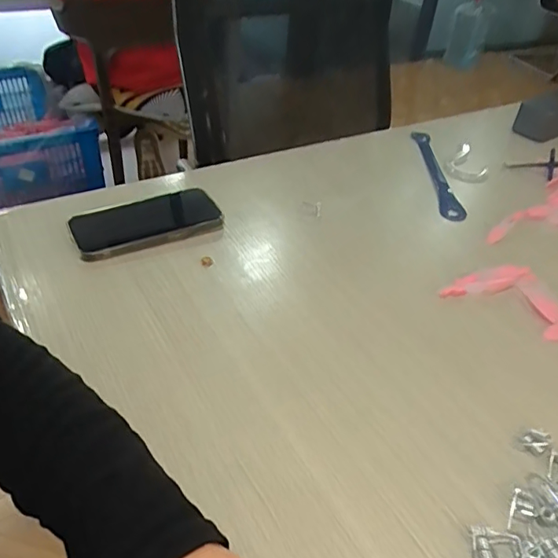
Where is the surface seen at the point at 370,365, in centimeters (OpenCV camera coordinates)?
(7.0, 6.6, 38.5)

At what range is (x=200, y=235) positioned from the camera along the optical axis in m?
0.483

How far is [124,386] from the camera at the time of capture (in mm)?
363

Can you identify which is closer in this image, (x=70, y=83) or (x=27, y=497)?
(x=27, y=497)

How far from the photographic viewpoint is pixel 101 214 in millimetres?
484

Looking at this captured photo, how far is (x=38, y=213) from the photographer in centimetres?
48.7

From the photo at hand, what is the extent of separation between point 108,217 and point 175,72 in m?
0.684

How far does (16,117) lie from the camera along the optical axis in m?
1.511

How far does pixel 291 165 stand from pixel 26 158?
88.1 cm

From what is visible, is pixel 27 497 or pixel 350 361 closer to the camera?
pixel 27 497

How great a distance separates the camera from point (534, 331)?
0.425m

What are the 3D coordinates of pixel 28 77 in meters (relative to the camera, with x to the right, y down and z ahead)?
(-0.649, -0.523, 1.305)

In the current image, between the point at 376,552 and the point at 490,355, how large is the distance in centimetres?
19.2

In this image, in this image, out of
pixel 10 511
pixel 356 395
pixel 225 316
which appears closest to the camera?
pixel 356 395

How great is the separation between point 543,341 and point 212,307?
0.275 meters

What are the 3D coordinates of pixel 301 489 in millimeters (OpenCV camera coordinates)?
(14, 131, 313)

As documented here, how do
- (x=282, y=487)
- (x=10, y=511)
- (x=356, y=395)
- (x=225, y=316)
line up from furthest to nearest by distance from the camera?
(x=10, y=511) > (x=225, y=316) > (x=356, y=395) > (x=282, y=487)

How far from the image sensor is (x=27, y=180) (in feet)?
4.211

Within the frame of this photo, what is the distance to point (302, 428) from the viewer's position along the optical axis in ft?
1.128

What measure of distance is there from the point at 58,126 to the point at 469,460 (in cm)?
125.8

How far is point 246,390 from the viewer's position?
36.4 centimetres

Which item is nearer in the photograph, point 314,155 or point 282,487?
point 282,487

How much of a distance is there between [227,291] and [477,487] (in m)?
0.242
